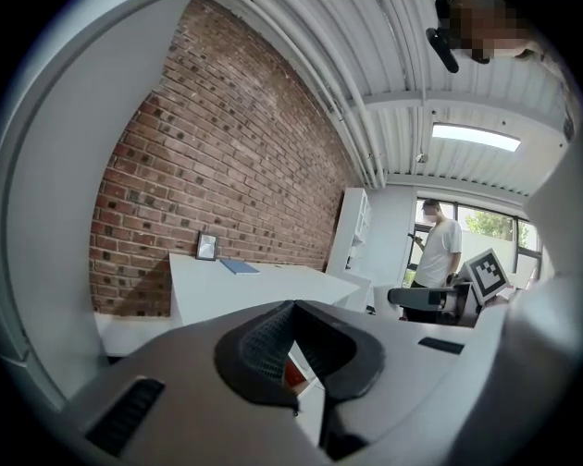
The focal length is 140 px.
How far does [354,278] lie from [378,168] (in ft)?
6.013

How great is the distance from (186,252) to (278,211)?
0.689 meters

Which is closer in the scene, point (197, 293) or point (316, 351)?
point (316, 351)

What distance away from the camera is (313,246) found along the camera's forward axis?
5.155ft

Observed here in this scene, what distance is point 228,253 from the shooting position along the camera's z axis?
82.2 centimetres

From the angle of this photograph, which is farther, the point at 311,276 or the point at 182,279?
the point at 311,276

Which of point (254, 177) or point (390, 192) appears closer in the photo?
point (254, 177)

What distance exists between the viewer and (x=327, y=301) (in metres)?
0.592

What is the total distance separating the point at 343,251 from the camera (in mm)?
1723

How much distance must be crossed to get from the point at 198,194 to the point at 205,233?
0.691ft

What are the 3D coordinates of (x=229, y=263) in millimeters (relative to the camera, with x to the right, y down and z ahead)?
(-355, 171, 746)

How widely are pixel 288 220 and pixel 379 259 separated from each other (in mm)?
2251

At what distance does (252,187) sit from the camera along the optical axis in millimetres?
868

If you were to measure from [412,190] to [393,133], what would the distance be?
4.458 ft

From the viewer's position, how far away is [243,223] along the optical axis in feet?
2.864

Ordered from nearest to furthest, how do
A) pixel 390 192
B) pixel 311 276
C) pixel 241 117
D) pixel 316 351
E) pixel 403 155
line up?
pixel 316 351 → pixel 241 117 → pixel 311 276 → pixel 403 155 → pixel 390 192

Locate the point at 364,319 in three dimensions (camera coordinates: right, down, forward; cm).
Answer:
(4.4, 5.3, 7.1)

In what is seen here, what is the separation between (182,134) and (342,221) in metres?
1.819

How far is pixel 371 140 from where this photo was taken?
1.479m

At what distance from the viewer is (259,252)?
1010 millimetres

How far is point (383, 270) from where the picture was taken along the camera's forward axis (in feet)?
7.760

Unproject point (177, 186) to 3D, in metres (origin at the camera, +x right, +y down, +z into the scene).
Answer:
(-0.551, -0.228, 0.547)

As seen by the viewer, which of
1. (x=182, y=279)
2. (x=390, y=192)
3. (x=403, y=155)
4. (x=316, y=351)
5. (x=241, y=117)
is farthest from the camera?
(x=390, y=192)
